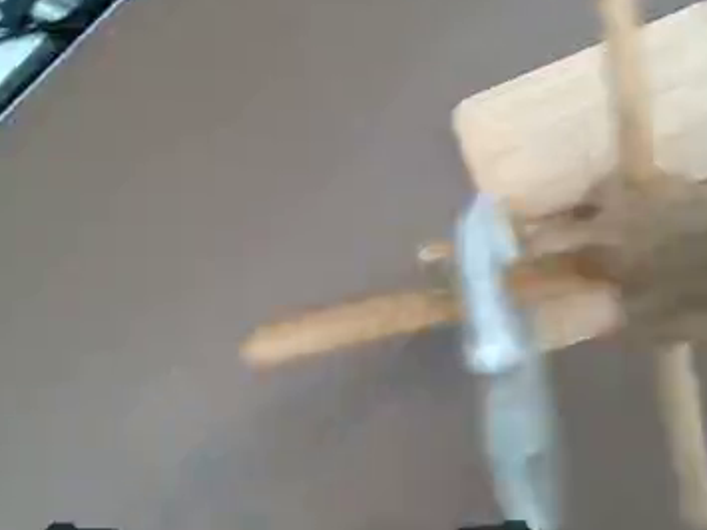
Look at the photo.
What's the spatial distance between the surface at <600, 162> and the wooden rack at <684, 248> in cm?
Answer:
32.3
Between the surface at <92, 40> and the surface at <273, 339>, how far is it in cm?
Answer:
45.1
Estimate how far from the lens the surface at <92, 40> is. In cm, please.
Answer:
54.4
